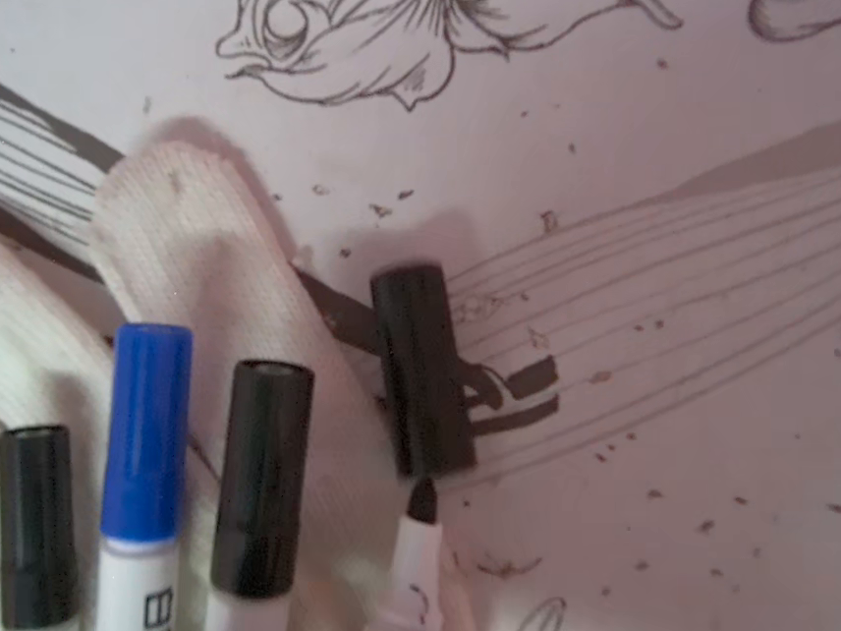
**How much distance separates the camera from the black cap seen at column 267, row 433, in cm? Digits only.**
10.5

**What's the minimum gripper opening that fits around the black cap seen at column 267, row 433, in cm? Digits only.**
1.3

